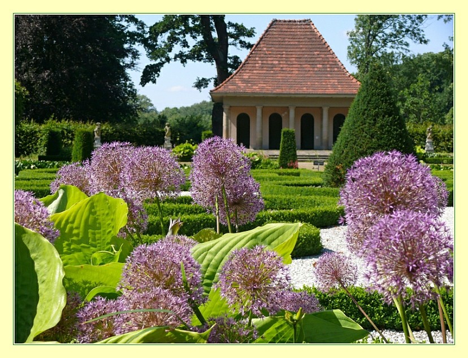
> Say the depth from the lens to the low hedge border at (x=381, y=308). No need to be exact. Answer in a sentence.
The camera is separated from the low hedge border at (x=381, y=308) by 369 cm.
